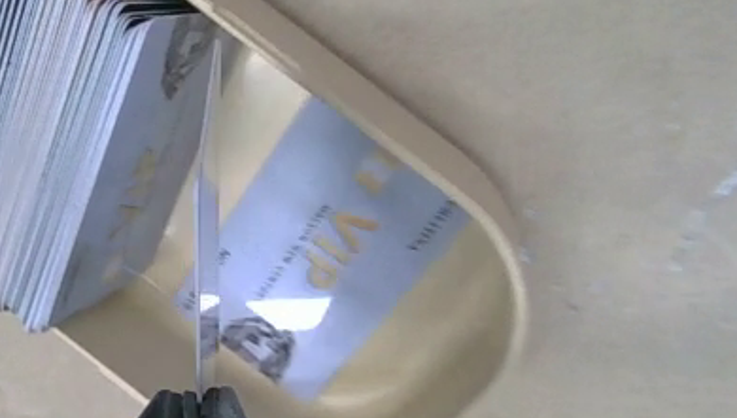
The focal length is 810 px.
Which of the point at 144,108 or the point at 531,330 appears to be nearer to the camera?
the point at 144,108

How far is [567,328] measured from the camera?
236mm

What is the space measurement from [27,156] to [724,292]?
0.18 metres

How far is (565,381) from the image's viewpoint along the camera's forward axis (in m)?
0.24

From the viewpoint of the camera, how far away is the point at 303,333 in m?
0.24

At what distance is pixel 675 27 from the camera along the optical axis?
0.21 meters

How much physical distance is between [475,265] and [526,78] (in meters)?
0.05

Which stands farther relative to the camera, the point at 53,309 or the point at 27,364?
the point at 27,364

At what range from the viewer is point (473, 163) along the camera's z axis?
217 mm

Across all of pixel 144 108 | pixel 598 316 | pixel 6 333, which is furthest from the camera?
pixel 6 333

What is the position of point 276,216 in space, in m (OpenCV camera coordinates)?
(-0.027, 0.002, 0.233)

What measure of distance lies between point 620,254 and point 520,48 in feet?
0.20

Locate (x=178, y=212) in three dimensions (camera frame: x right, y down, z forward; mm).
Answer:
(-57, 1, 239)

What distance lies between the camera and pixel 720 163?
0.712 ft

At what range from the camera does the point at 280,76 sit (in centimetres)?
22.2

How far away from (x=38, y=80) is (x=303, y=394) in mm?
125

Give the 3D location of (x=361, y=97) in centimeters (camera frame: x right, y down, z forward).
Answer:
(-0.2, -2.6, 19.4)

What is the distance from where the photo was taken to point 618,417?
0.24m

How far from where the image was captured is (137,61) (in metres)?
0.17

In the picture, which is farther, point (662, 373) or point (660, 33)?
point (662, 373)

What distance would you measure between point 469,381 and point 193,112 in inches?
4.00

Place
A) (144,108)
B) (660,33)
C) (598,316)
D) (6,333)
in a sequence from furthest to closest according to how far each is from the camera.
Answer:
(6,333) > (598,316) > (660,33) > (144,108)

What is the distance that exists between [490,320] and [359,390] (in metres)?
0.05
